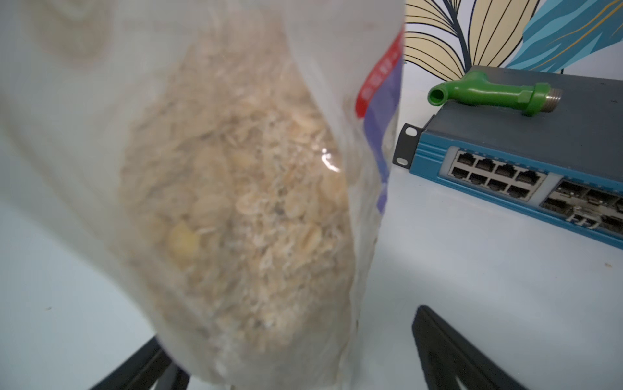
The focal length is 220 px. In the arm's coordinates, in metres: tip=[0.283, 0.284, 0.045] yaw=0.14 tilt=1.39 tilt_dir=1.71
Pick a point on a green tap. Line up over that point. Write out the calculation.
Green tap: at (472, 91)
Where the gripper would land: (308, 349)
Error right in the picture ≈ 0.172 m
Error up in the picture ≈ 0.198 m
Picture right, in the arm's axes = (cos(yaw), sin(yaw)) = (cos(0.14), sin(0.14)) = (0.990, 0.140)
Picture up, in the arm's axes = (-sin(yaw), cos(yaw)) = (-0.140, 0.990)
Move = error right × picture right + error up × picture up = 0.172 × (0.990, 0.140) + 0.198 × (-0.140, 0.990) = (0.143, 0.220) m
Goal = tip + move = (0.283, 0.284) + (0.143, 0.220) = (0.426, 0.504) m
Length of the move = √(0.143² + 0.220²) = 0.262 m
Already lined up (within 0.02 m)? 0.262 ≥ 0.02, so no
